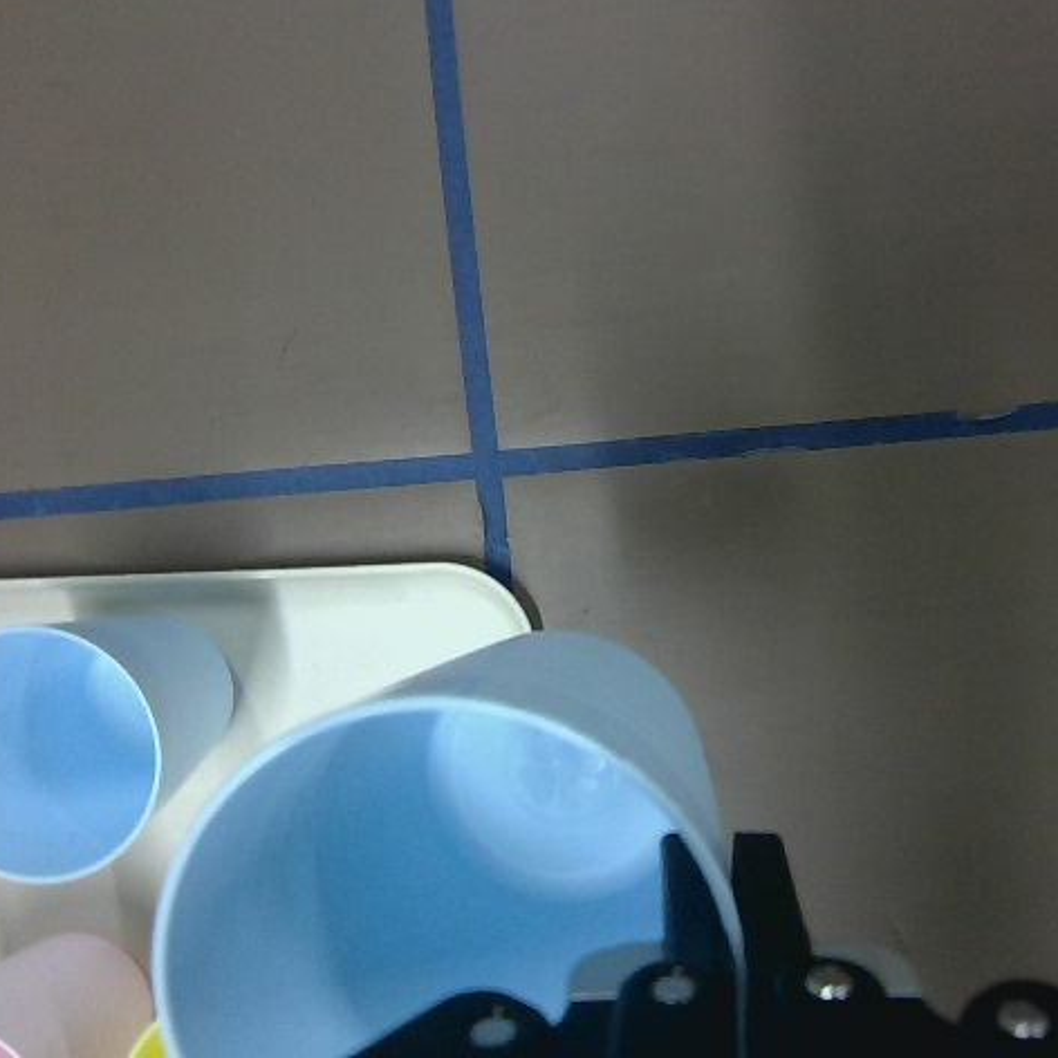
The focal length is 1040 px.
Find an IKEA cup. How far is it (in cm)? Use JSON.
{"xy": [59, 731], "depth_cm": 33.8}
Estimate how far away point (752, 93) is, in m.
0.358
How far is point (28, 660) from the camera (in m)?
0.329
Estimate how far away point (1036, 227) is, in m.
0.361
